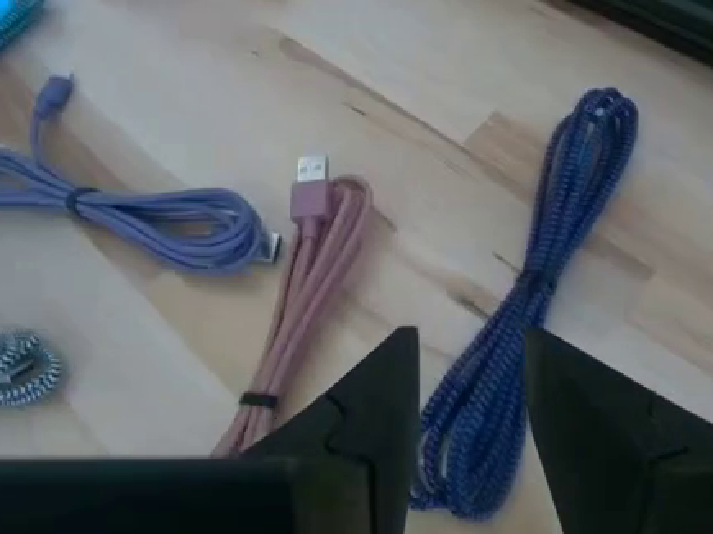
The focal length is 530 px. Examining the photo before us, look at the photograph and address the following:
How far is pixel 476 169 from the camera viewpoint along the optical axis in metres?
0.216

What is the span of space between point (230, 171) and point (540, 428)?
0.616 feet

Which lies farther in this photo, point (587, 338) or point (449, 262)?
point (449, 262)

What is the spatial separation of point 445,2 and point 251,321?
177 millimetres

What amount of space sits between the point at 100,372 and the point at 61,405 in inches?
0.68

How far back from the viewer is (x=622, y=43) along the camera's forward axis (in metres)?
0.224

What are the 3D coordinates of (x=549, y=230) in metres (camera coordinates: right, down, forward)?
(0.071, -0.013, 0.190)

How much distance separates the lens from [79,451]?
20.6cm

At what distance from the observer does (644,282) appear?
0.594 ft

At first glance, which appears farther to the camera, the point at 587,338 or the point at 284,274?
the point at 284,274

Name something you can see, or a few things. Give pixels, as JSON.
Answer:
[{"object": "pink cable", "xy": [308, 312]}, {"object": "dark blue cable", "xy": [528, 312]}]

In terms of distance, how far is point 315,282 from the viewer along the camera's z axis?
202 mm

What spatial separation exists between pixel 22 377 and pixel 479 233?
177mm

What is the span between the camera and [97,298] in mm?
231

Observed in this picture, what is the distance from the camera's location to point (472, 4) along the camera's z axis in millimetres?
253

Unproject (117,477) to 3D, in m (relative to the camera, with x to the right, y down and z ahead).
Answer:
(-0.016, 0.014, 0.039)

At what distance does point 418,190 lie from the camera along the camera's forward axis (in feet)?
0.714

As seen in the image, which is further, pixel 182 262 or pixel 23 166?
pixel 23 166
